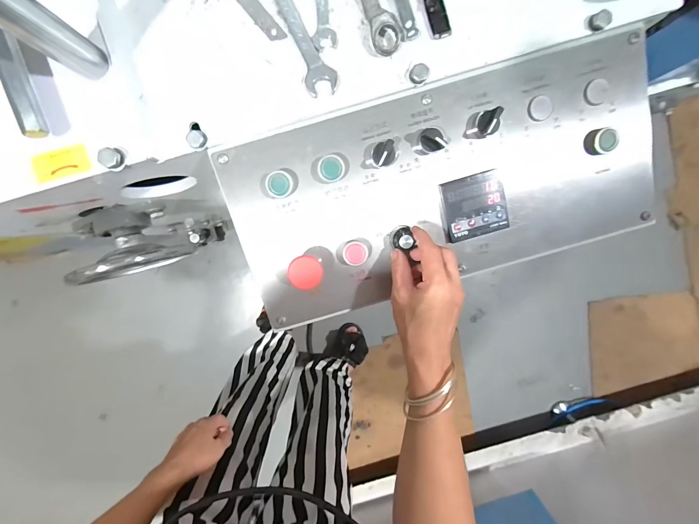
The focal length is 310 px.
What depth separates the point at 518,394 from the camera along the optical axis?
1.164 meters

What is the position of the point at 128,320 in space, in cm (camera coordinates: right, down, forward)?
(-79.8, 21.2, 113.0)

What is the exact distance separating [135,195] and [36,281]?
0.916 m

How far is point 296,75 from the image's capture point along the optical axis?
1.106ft

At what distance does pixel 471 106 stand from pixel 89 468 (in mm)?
1531

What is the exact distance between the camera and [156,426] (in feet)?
3.627

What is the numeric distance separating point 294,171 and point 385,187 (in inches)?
4.22

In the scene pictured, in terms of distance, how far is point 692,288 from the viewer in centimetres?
110.5

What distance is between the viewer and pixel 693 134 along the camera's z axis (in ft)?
3.531

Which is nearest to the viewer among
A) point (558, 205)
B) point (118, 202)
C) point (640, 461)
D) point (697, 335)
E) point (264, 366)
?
point (558, 205)

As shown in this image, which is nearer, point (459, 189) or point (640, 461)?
point (459, 189)

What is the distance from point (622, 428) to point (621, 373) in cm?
17.0

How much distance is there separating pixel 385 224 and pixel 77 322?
128.0 cm

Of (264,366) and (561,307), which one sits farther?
(561,307)

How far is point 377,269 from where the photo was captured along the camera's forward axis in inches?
15.22

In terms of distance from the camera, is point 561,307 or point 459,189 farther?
point 561,307

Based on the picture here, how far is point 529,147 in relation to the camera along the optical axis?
1.180 feet

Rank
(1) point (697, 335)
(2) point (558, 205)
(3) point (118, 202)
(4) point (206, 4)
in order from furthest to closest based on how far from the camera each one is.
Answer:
(1) point (697, 335)
(3) point (118, 202)
(2) point (558, 205)
(4) point (206, 4)

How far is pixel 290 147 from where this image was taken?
346 mm

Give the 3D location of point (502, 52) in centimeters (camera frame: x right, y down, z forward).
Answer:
(16.4, -22.4, 33.6)

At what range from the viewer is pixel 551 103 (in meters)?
0.352

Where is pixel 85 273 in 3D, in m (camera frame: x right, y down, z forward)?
(-0.372, 0.017, 0.443)

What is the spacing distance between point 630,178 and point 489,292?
2.515ft
